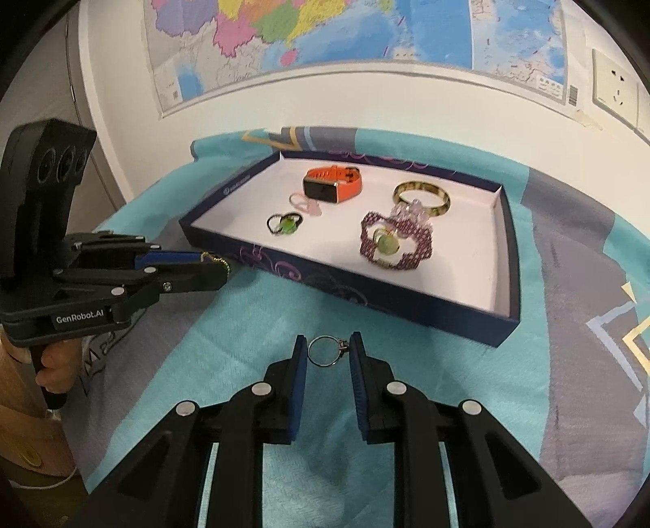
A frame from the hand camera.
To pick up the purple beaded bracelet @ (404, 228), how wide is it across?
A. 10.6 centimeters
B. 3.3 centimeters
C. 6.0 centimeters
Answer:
C
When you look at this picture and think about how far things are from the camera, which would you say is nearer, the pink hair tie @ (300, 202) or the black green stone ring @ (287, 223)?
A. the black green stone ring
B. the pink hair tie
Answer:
A
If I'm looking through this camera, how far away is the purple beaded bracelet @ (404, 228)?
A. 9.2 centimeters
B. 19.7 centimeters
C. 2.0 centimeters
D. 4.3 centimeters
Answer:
B
